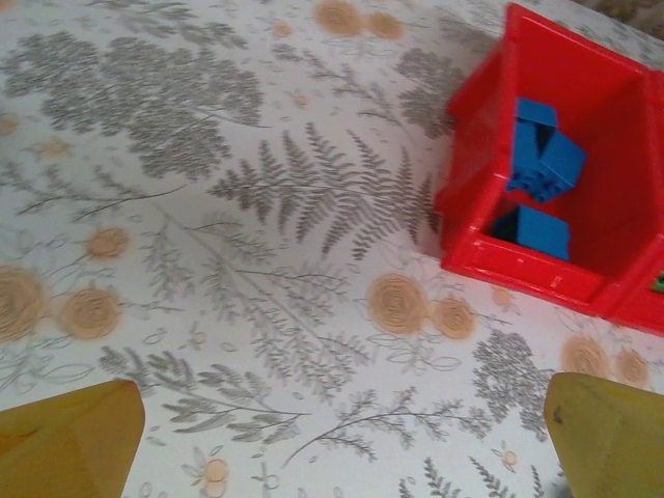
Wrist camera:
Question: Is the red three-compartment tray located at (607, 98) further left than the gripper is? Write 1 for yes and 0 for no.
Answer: 0

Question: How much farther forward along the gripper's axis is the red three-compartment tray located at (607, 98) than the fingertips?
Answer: About 26 cm

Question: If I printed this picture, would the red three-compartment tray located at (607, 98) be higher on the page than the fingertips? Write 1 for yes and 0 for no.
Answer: 1

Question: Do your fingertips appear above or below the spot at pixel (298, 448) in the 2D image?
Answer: Above

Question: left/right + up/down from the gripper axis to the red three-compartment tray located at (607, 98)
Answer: Right 21 cm; up 4 cm

